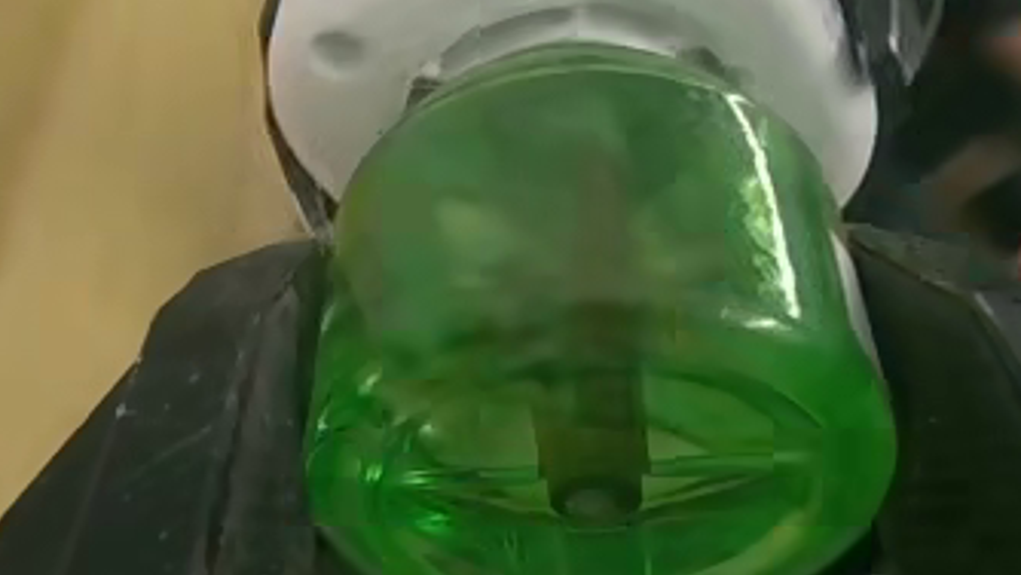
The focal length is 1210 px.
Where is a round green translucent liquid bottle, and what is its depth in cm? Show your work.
Pixel: (597, 405)
Edges: (322, 337), (857, 337)
Size in pixels = 857 - 322 = 535 px
True size ≈ 3.7 cm
Distance = focal length × true size / size in pixels = 1210 × 3.7 / 535 = 8.4 cm
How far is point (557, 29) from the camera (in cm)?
10.1
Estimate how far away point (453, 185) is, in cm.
8.9
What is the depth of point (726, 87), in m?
0.092
